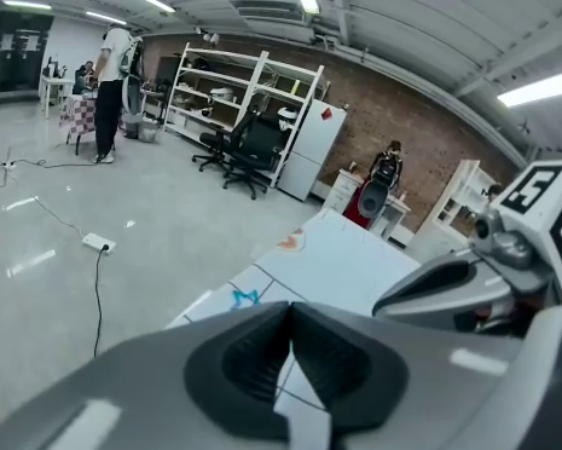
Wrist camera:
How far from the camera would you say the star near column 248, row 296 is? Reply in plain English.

The star near column 248, row 296 is at a depth of 22 cm.

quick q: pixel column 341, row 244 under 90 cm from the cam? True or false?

True

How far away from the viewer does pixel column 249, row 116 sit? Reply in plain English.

In this image, the depth of pixel column 249, row 116 is roughly 234 cm.

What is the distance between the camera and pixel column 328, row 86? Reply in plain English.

Pixel column 328, row 86 appears at a camera distance of 247 cm.

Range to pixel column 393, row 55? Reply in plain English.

The picture puts pixel column 393, row 55 at a depth of 188 cm.

